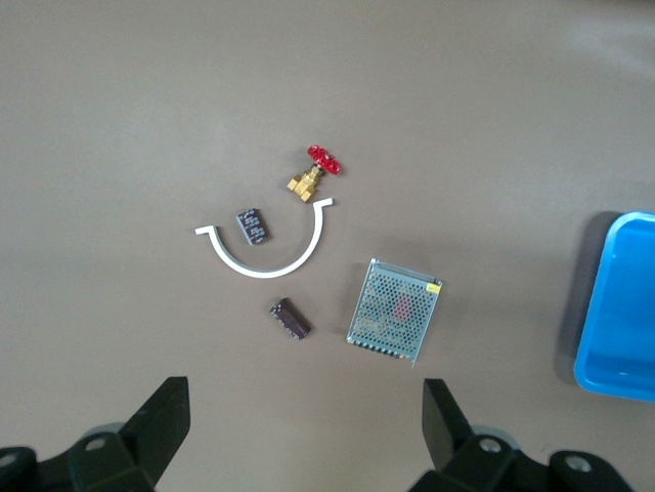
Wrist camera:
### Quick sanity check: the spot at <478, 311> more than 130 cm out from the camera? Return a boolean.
false

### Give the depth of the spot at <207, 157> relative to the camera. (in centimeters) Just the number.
57.0

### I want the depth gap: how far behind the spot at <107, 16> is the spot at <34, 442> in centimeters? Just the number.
8.4

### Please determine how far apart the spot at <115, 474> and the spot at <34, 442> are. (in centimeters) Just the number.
73.9

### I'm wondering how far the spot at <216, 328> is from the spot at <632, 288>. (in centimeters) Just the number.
62.0

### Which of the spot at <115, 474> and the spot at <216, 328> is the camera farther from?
spot at <216, 328>

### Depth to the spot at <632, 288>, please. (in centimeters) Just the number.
57.6

